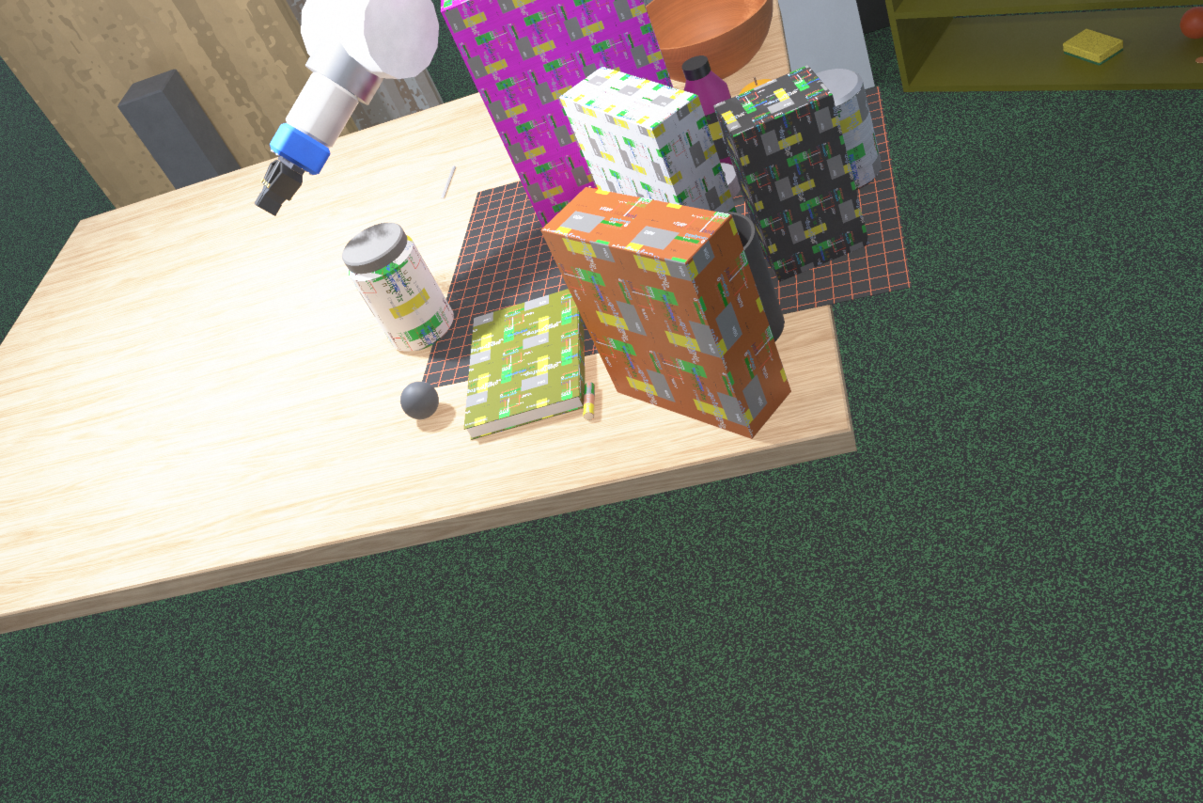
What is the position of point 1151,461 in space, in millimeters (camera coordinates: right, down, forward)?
(867, 94, 1824)

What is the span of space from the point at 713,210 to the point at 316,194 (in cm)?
77.5

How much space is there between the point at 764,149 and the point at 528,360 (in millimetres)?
318

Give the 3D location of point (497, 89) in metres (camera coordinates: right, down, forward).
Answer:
(-0.111, -0.334, 1.242)

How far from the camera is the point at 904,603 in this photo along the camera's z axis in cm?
179.7

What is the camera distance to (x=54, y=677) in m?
2.373

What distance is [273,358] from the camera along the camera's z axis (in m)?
1.396

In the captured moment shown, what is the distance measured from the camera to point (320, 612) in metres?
2.236

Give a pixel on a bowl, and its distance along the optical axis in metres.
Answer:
(706, 23), 1.567 metres

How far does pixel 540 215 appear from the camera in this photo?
1.348 metres

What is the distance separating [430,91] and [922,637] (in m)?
2.440

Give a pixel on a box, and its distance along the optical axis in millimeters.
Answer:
(671,307), 950 millimeters

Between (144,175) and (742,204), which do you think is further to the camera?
(144,175)

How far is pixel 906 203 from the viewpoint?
8.225 ft

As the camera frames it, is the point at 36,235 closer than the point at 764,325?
No

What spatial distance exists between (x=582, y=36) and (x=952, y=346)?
1.191m

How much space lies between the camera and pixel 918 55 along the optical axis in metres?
2.821

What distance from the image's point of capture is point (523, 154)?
4.249ft

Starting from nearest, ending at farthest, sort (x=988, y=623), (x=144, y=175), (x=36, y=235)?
1. (x=988, y=623)
2. (x=144, y=175)
3. (x=36, y=235)
